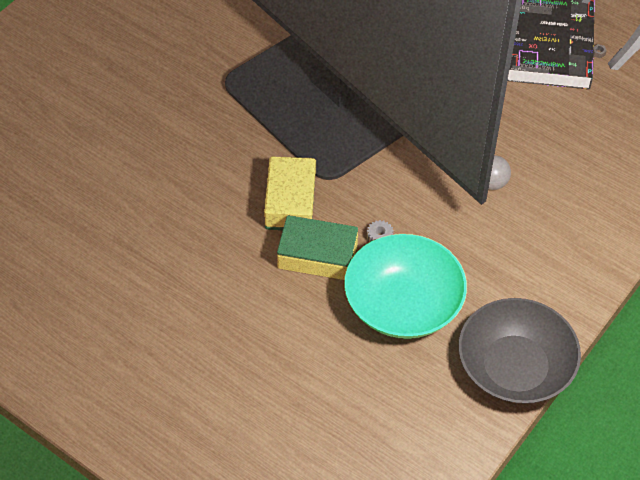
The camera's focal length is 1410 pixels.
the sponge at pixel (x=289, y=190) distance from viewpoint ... 168 cm
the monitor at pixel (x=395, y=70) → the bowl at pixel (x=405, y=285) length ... 25 cm
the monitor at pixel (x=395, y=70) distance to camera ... 160 cm
